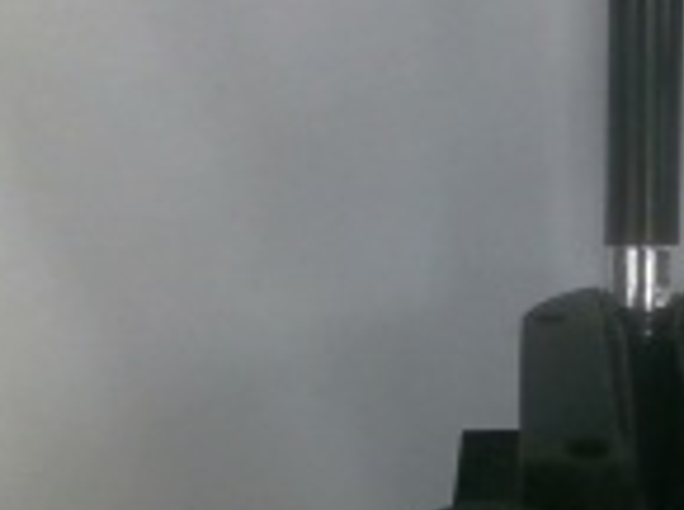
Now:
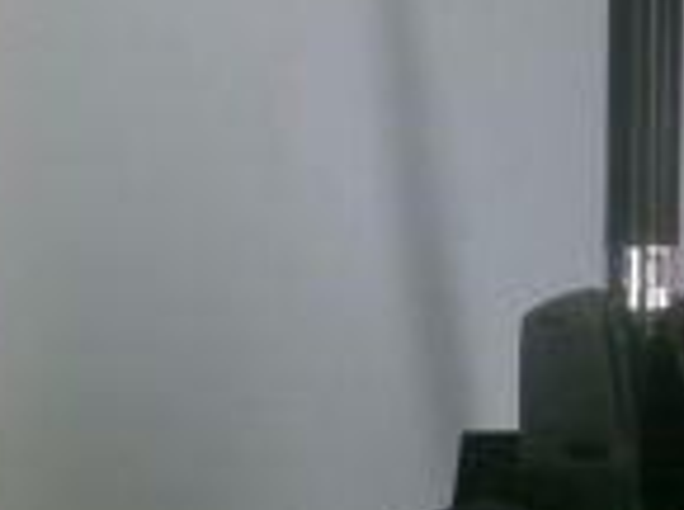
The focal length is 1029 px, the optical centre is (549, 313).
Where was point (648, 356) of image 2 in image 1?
on the gripper
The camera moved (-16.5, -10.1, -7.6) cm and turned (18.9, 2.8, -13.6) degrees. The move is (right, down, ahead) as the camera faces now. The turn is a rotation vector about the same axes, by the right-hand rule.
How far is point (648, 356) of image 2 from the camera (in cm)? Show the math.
Same point in image 1: it moves with the camera, so can't triangulate
Estimated depth ≈ 9.4 cm
